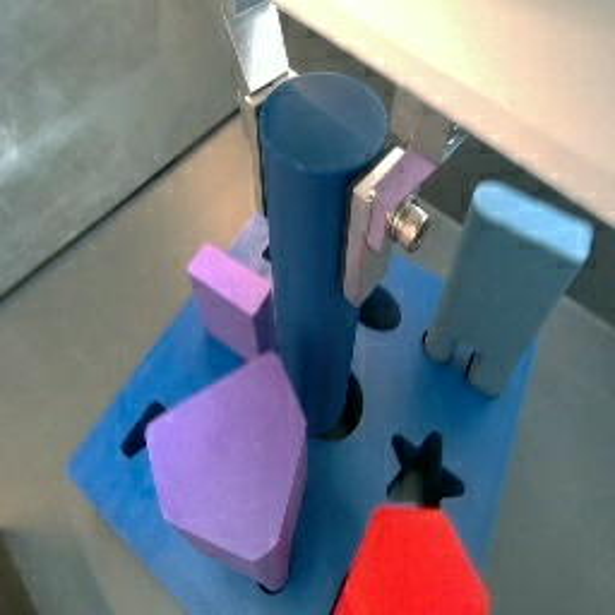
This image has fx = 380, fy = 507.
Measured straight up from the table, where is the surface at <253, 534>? 15.0 centimeters
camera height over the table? 27.6 centimeters
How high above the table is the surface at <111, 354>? 0.0 centimeters
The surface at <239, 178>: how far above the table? 0.0 centimeters
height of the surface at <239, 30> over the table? 21.9 centimeters
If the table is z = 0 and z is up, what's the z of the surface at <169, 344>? 4.9 centimeters
